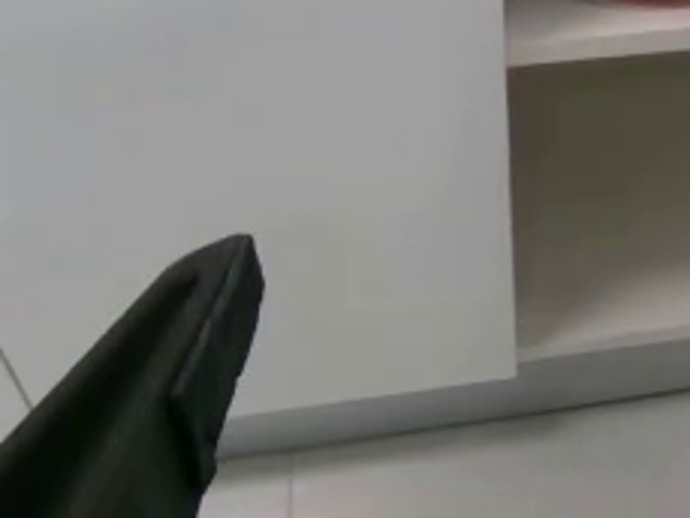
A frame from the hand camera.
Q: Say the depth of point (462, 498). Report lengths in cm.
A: Somewhere near 87.5 cm.
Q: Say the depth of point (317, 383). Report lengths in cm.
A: Somewhere near 82.9 cm.
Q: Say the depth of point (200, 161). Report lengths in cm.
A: Somewhere near 70.8 cm.
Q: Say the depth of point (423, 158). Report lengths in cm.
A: Somewhere near 70.2 cm.
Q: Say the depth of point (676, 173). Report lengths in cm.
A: Somewhere near 98.0 cm.
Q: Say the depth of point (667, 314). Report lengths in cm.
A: Somewhere near 85.2 cm.
